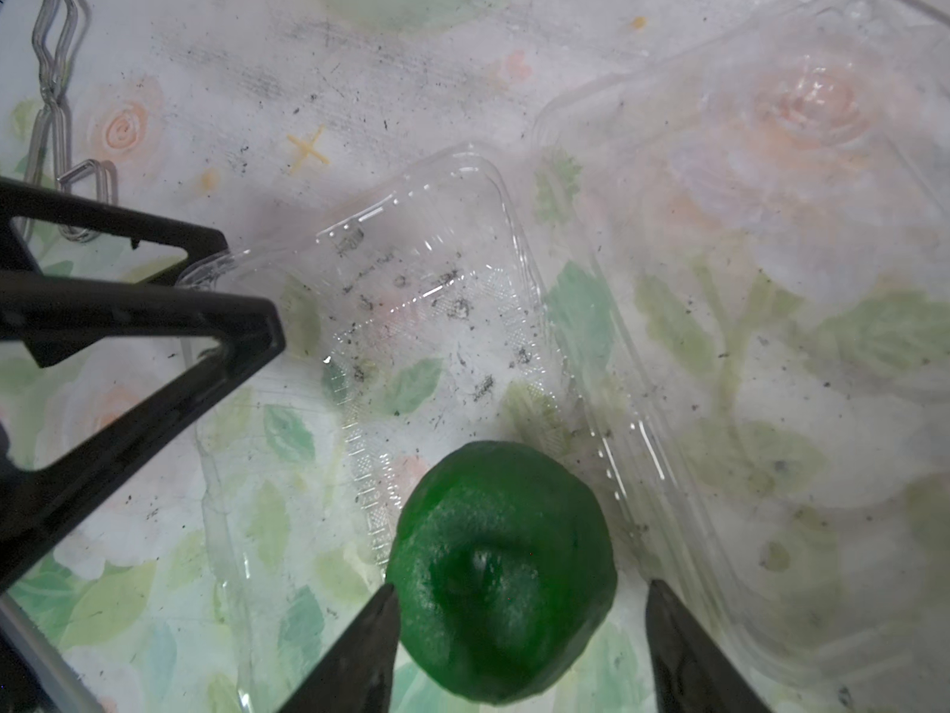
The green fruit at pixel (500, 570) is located 2 centimeters from the end effector's fingertips.
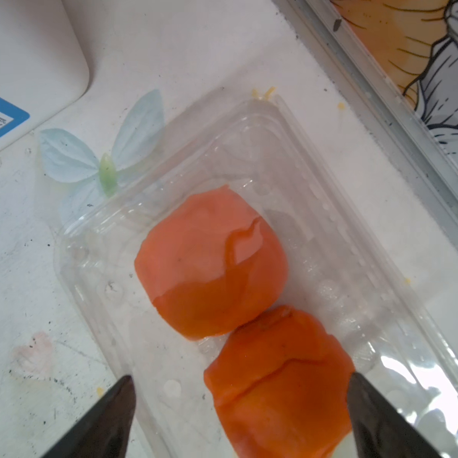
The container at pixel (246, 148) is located 15 centimeters from the end effector's fingertips.
